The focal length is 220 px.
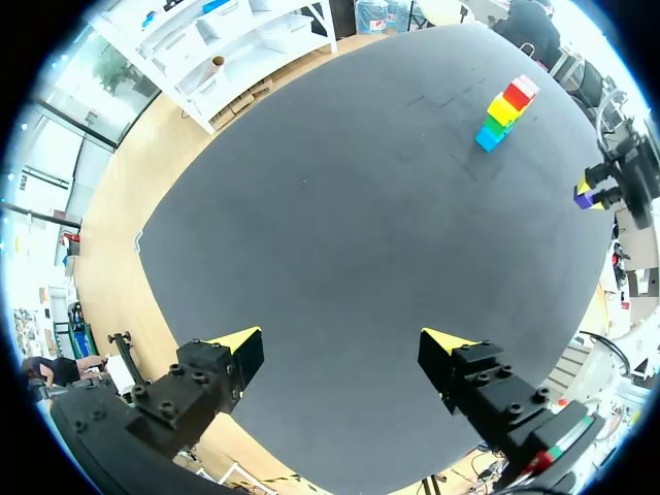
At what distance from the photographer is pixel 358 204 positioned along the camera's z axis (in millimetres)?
253

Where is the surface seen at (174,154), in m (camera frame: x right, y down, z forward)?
(-1.310, -0.780, 1.222)

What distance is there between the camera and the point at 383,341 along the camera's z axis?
233 mm

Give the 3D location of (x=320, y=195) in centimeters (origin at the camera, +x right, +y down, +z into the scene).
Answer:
(-2.4, -7.0, 25.9)

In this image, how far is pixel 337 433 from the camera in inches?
8.80

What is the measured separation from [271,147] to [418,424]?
0.440m

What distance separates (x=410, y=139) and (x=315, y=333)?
0.278 m

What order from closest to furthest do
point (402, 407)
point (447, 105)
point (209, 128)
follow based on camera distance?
point (402, 407)
point (447, 105)
point (209, 128)

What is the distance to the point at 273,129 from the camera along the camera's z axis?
279 mm

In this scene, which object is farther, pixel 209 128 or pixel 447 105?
pixel 209 128

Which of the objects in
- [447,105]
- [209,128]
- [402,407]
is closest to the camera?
[402,407]

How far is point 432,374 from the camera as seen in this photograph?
0.281 feet

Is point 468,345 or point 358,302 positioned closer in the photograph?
point 468,345

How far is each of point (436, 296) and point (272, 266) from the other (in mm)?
199

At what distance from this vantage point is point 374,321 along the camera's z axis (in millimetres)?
237

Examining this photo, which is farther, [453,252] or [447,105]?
[447,105]

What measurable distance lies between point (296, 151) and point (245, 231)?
128 millimetres

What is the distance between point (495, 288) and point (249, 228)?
0.329m

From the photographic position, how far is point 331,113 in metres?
0.271

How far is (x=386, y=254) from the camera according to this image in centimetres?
24.3

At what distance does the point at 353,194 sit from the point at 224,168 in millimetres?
204

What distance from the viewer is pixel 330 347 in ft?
0.785

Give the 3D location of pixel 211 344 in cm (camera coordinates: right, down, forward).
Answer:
(-5.5, 4.0, 7.5)
